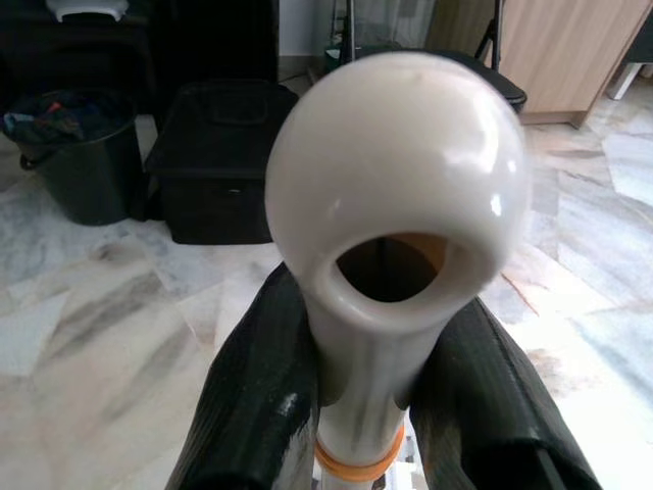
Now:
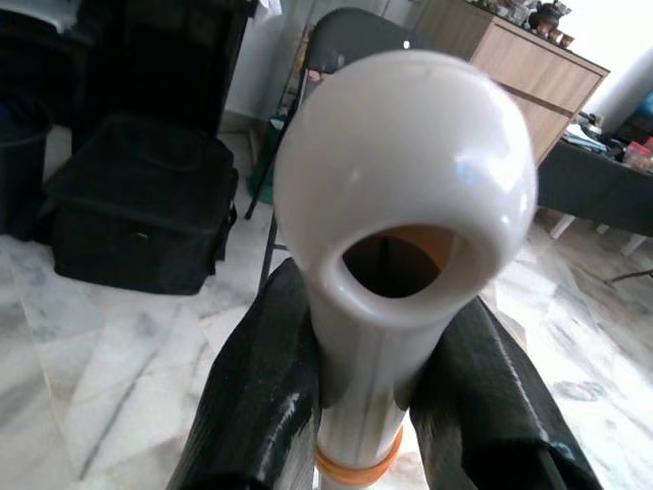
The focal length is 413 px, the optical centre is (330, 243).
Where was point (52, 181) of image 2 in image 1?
[149, 159]
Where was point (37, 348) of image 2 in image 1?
[177, 305]
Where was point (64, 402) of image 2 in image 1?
[209, 345]
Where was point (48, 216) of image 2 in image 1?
[155, 195]
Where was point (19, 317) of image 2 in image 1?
[157, 283]
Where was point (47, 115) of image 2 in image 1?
[131, 103]
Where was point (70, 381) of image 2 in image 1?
[209, 327]
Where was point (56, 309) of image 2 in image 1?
[183, 272]
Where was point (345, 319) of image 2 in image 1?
on the gripper
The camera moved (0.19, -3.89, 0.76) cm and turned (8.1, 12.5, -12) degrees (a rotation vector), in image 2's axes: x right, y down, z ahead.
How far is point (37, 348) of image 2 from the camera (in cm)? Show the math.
Match in image 1: (177, 305)
Lens distortion: small
With the camera's turn undone = (177, 305) rotated by (-8.1, -12.5, 12) degrees = (39, 328)
Shift in y = 328 - 348 = -20 px
Pixels from centre = 328 - 243 = 85 px
Depth = (focal length · move down - pixels from centre · move ahead) / shift = (413 · (-3.89) - 85 · 0.76) / (-20) = (-1606.57 - 64.6) / (-20) = -1671.17 / (-20) = 83.6 cm
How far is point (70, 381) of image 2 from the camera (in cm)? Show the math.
Match in image 1: (209, 327)
Lens distortion: small
With the camera's turn undone = (209, 327) rotated by (-8.1, -12.5, 12) degrees = (72, 360)
Shift in y = 360 - 381 = -21 px
Pixels from centre = 360 - 243 = 117 px
Depth = (focal length · move down - pixels from centre · move ahead) / shift = (413 · (-3.89) - 117 · 0.76) / (-21) = (-1606.57 - 88.92) / (-21) = -1695.49 / (-21) = 80.7 cm
